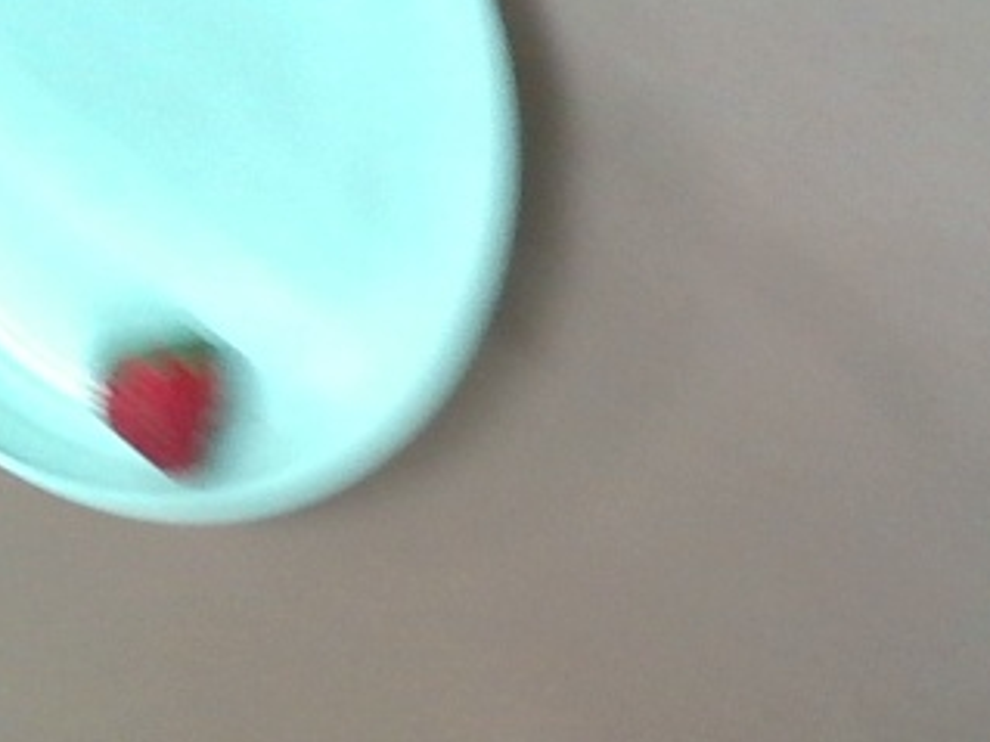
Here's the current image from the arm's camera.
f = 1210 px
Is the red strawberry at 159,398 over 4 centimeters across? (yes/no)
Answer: no
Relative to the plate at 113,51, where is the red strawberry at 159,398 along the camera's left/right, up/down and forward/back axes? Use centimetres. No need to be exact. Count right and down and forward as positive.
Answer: +1, +9, +0
